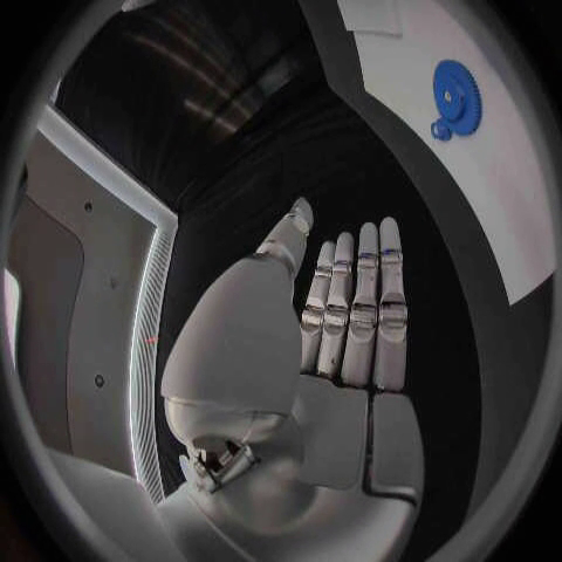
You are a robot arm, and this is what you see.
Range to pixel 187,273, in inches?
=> 45 in
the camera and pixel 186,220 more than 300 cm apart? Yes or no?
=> no
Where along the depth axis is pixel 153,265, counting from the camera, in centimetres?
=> 124 cm
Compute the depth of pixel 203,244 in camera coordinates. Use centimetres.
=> 112 cm
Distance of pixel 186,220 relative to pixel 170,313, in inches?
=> 29 in
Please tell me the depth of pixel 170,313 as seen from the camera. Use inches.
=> 46 in
